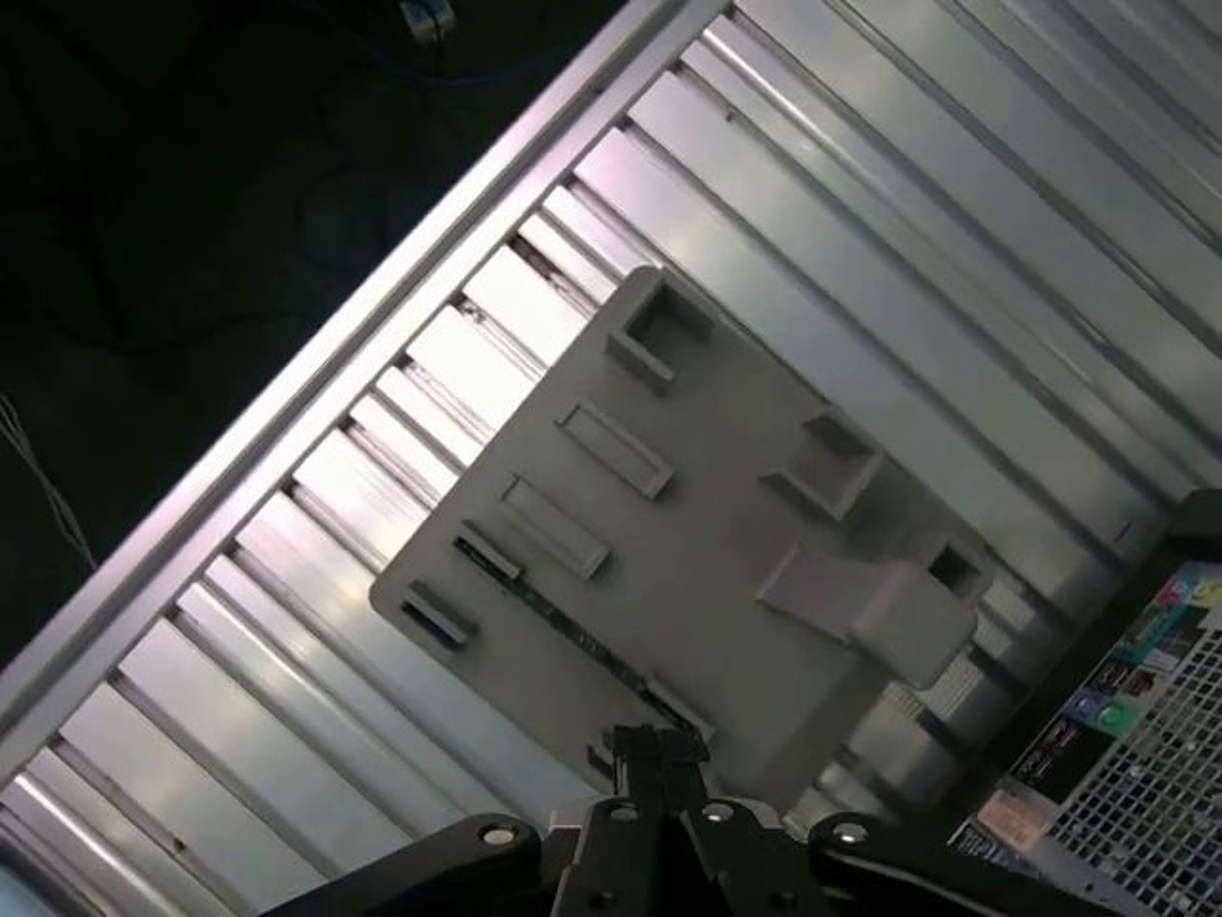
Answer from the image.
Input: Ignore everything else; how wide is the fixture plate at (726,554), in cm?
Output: 21.7 centimeters
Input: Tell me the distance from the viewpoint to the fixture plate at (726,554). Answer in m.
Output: 0.353 meters
